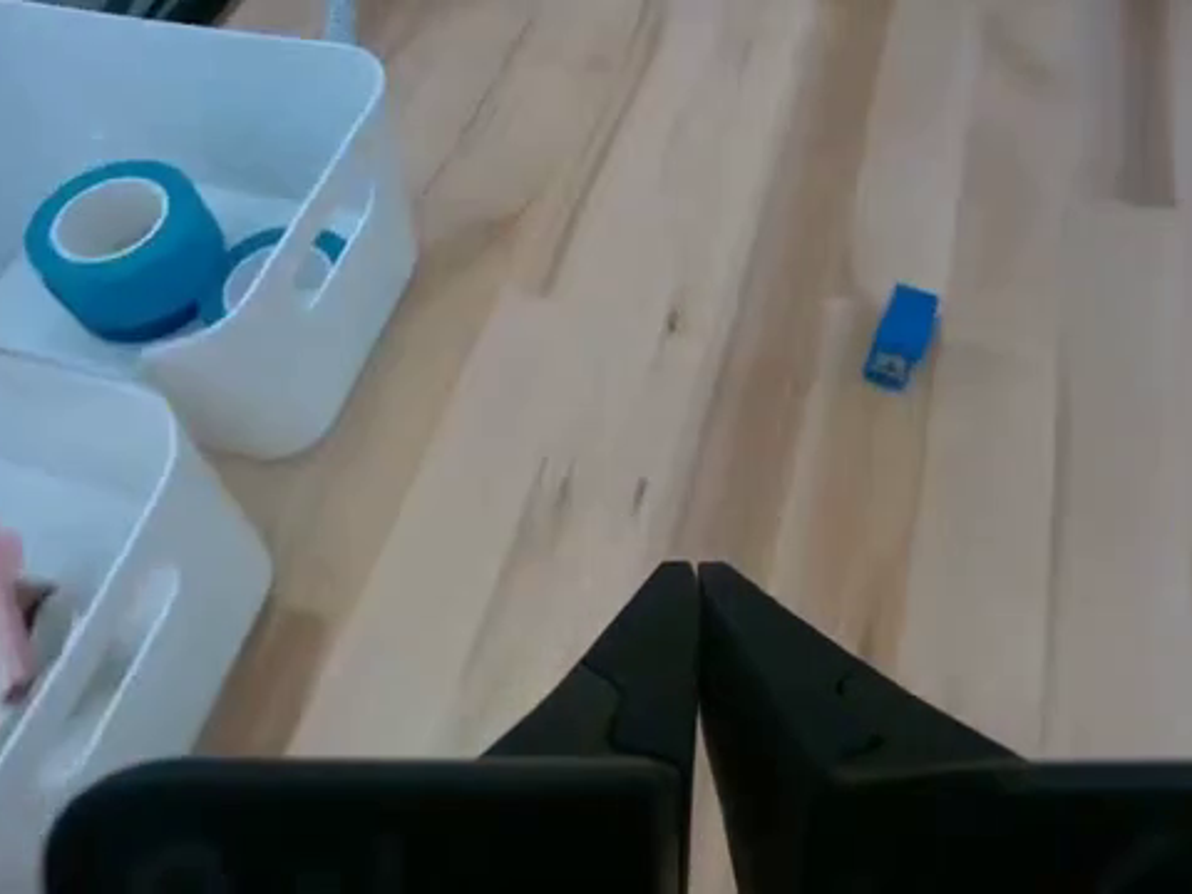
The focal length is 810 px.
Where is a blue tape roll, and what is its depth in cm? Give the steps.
Position in the image: (125, 244)
Endpoints: (56, 297), (203, 205)
Span in the image = √((203 - 56)² + (297 - 205)²) = 173 px
Physical span ≈ 6.0 cm
Depth = focal length · physical span / span in the image = 810 · 6.0 / 173 = 28.1 cm
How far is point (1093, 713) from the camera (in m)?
0.239
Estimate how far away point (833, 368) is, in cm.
30.5
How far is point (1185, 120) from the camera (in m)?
0.362
